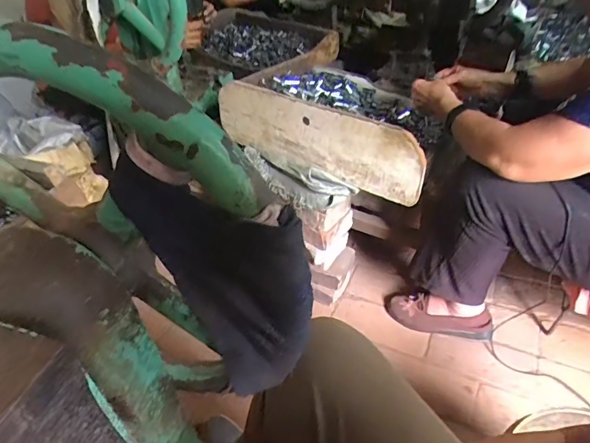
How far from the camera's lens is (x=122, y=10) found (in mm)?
826

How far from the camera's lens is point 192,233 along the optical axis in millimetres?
281

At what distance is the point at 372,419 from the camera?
1.665 ft

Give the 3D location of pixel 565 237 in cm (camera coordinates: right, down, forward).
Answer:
(46.5, 2.7, 76.0)

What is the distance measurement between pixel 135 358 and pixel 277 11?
3.906 feet

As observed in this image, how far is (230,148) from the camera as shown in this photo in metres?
0.249

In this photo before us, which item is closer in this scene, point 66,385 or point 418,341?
point 66,385

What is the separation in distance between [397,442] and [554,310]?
0.758 metres

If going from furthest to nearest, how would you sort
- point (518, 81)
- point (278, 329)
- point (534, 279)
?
point (534, 279), point (518, 81), point (278, 329)

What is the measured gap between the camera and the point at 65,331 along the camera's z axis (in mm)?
270

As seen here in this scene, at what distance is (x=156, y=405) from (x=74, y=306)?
0.469 feet

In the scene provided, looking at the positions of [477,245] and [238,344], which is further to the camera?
[477,245]

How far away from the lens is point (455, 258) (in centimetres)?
89.7

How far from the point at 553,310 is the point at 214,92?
3.153 ft

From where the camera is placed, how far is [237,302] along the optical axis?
30.6cm

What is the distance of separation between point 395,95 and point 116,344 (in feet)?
3.045

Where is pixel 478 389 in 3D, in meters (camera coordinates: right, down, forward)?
(0.396, 0.363, 0.956)

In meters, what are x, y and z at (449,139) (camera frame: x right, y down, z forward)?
(0.308, -0.163, 0.880)

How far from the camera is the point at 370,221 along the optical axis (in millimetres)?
1087

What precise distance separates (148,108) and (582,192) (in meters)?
0.753

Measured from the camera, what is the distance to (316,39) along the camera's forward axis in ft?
3.840

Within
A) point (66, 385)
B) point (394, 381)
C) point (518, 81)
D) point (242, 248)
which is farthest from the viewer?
point (518, 81)
